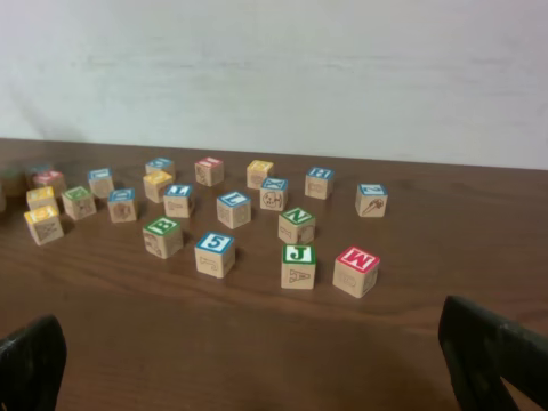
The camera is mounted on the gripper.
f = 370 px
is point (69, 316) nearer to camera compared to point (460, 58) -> yes
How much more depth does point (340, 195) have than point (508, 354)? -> Roughly 16.9 inches.
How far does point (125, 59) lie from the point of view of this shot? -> Somewhere near 23.0 inches.
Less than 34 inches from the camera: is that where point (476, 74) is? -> yes
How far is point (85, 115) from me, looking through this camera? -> Somewhere near 25.4 inches.
